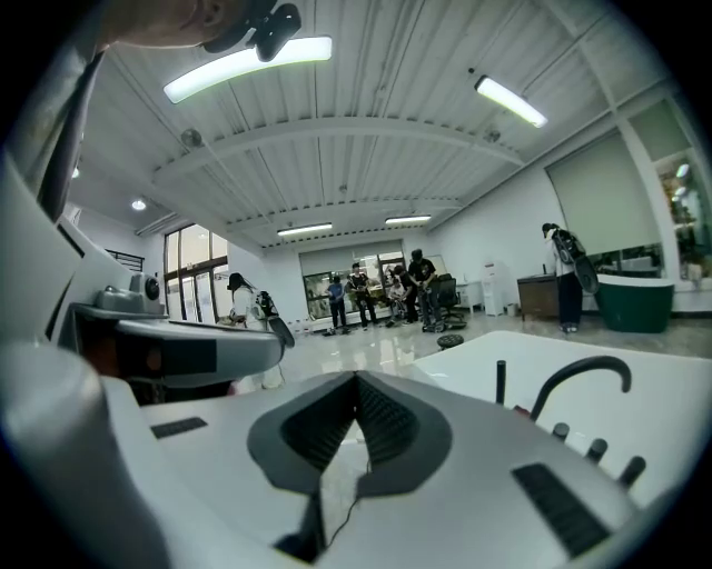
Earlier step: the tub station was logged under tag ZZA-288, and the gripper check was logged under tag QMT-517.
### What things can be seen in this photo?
There is a gripper, a white bathtub with a curved dark faucet, a green tub, several people, an office chair, a desk, windows and ceiling lights.

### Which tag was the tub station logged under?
The tub station was logged under tag ZZA-288.

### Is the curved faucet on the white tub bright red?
No, it's black or dark.

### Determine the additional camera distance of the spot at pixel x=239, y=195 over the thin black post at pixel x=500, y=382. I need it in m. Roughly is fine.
1.8 m more distance.

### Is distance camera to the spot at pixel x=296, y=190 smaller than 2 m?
No.

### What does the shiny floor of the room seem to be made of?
Glossy tile or polished stone

